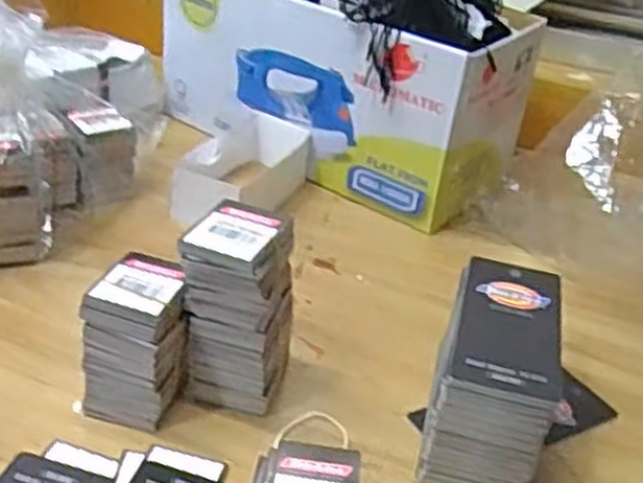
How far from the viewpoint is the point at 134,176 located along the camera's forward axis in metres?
0.590

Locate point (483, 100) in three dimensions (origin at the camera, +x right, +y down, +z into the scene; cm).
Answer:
(11.1, -9.6, 57.6)

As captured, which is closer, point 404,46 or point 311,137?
point 404,46

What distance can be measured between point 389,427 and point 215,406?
0.296ft

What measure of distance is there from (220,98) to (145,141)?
8.2 centimetres

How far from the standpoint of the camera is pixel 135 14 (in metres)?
0.899

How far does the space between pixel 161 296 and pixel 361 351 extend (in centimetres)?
13.5

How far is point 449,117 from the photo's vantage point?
0.555 meters

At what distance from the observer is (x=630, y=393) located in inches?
18.57

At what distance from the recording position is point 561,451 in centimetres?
43.2

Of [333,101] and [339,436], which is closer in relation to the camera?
[339,436]

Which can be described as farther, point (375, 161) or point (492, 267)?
point (375, 161)

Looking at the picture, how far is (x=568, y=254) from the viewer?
1.963 ft

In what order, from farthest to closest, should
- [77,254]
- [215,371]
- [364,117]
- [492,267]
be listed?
[364,117] → [77,254] → [492,267] → [215,371]

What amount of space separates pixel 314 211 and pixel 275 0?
0.508ft

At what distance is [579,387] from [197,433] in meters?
0.214

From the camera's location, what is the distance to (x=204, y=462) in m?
0.392

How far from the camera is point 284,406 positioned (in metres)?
0.435

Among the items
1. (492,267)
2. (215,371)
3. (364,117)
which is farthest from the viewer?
(364,117)

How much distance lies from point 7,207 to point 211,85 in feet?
0.764

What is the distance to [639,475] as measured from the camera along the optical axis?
42.0 cm

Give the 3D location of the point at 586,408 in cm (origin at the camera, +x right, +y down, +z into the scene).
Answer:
(14.4, 9.1, 45.8)

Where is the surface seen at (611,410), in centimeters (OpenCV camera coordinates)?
(15.8, 9.2, 45.9)
